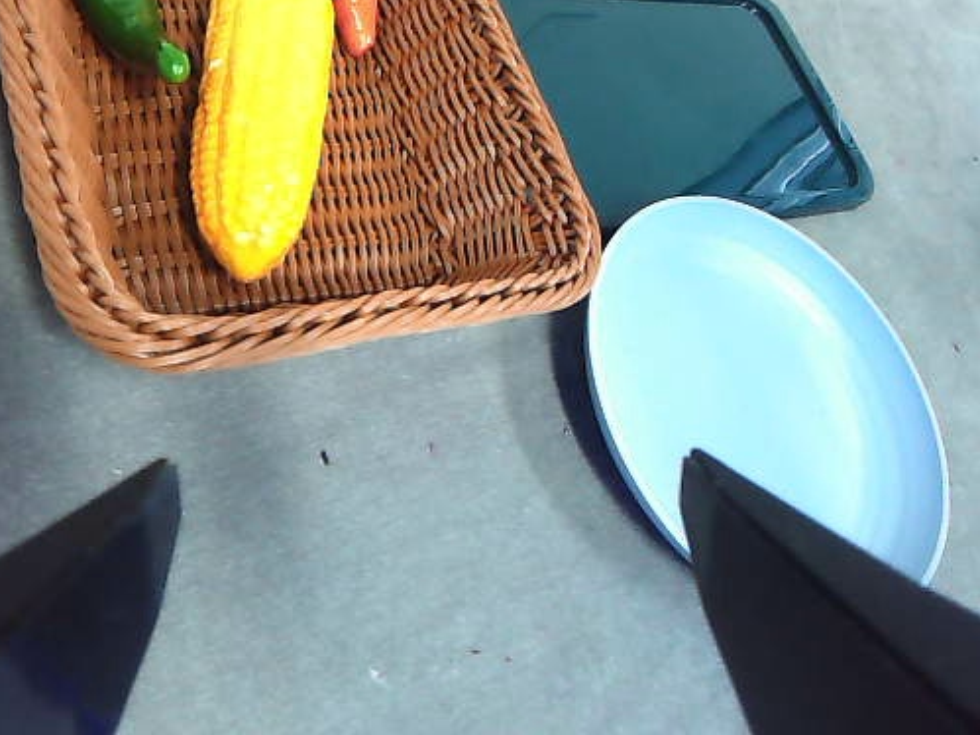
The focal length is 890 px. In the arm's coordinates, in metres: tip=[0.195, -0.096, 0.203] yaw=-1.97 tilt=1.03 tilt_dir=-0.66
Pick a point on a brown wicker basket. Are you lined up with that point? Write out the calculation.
Brown wicker basket: at (87, 285)
Spot straight below the gripper: (188, 704)
Offset right in the picture ≈ -0.055 m
Offset up in the picture ≈ 0.089 m
Picture right, in the arm's axes = (cos(yaw), sin(yaw)) = (cos(-1.97), sin(-1.97)) = (-0.389, -0.921)
Picture up, in the arm's axes = (-sin(yaw), cos(yaw)) = (0.921, -0.389)
Move = offset right × picture right + offset up × picture up = -0.055 × (-0.389, -0.921) + 0.089 × (0.921, -0.389) = (0.103, 0.016) m
Goal = tip + move = (0.195, -0.096) + (0.103, 0.016) = (0.298, -0.080) m
Length of the move = √(0.103² + 0.016²) = 0.104 m
Lined up (within 0.02 m)? 0.104 ≥ 0.02, so no
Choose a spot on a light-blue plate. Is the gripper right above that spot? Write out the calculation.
Light-blue plate: at (762, 372)
Spot straight below the gripper: (188, 704)
Offset right in the picture ≈ 0.253 m
Offset up in the picture ≈ 0.163 m
Picture right, in the arm's axes = (cos(yaw), sin(yaw)) = (cos(-1.97), sin(-1.97)) = (-0.389, -0.921)
Picture up, in the arm's axes = (-sin(yaw), cos(yaw)) = (0.921, -0.389)
Move = offset right × picture right + offset up × picture up = 0.253 × (-0.389, -0.921) + 0.163 × (0.921, -0.389) = (0.052, -0.296) m
Goal = tip + move = (0.195, -0.096) + (0.052, -0.296) = (0.247, -0.392) m
Length of the move = √(0.052² + (-0.296)²) = 0.301 m
Lined up (within 0.02 m)? 0.301 ≥ 0.02, so no
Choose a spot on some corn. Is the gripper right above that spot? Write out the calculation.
Corn: at (262, 105)
Spot straight below the gripper: (188, 704)
Offset right in the picture ≈ -0.016 m (measured in the arm's xy plane; from this camera angle, the point appears right of the landing spot)
Offset up in the picture ≈ 0.176 m
Picture right, in the arm's axes = (cos(yaw), sin(yaw)) = (cos(-1.97), sin(-1.97)) = (-0.389, -0.921)
Picture up, in the arm's axes = (-sin(yaw), cos(yaw)) = (0.921, -0.389)
Move = offset right × picture right + offset up × picture up = -0.016 × (-0.389, -0.921) + 0.176 × (0.921, -0.389) = (0.168, -0.054) m
Goal = tip + move = (0.195, -0.096) + (0.168, -0.054) = (0.363, -0.150) m
Length of the move = √(0.168² + (-0.054)²) = 0.176 m
Lined up (within 0.02 m)? 0.176 ≥ 0.02, so no
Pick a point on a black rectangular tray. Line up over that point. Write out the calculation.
Black rectangular tray: at (676, 89)
Spot straight below the gripper: (188, 704)
Offset right in the picture ≈ 0.220 m
Offset up in the picture ≈ 0.330 m
Picture right, in the arm's axes = (cos(yaw), sin(yaw)) = (cos(-1.97), sin(-1.97)) = (-0.389, -0.921)
Picture up, in the arm's axes = (-sin(yaw), cos(yaw)) = (0.921, -0.389)
Move = offset right × picture right + offset up × picture up = 0.220 × (-0.389, -0.921) + 0.330 × (0.921, -0.389) = (0.218, -0.331) m
Goal = tip + move = (0.195, -0.096) + (0.218, -0.331) = (0.413, -0.427) m
Length of the move = √(0.218² + (-0.331)²) = 0.396 m
Already lined up (within 0.02 m)? 0.396 ≥ 0.02, so no
